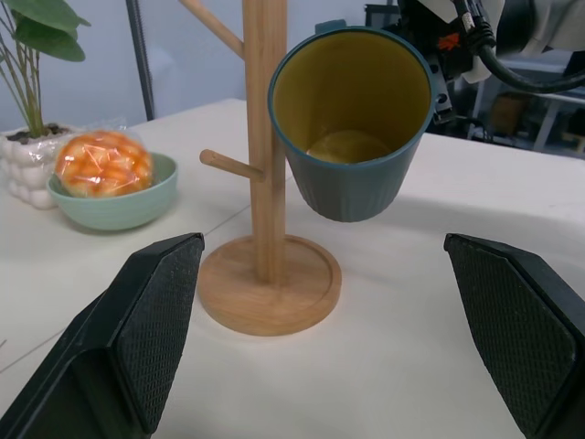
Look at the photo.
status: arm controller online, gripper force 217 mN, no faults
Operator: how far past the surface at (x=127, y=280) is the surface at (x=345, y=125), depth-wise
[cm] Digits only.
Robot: 17.6
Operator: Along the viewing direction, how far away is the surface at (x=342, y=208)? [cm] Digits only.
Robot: 21.4
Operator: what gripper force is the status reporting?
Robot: 217 mN
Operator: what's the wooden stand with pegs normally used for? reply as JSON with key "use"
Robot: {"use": "hanging mugs"}
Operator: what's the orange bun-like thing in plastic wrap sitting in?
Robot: a pale green bowl
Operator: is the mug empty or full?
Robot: empty
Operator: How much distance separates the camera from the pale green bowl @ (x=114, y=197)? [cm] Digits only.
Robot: 36.3
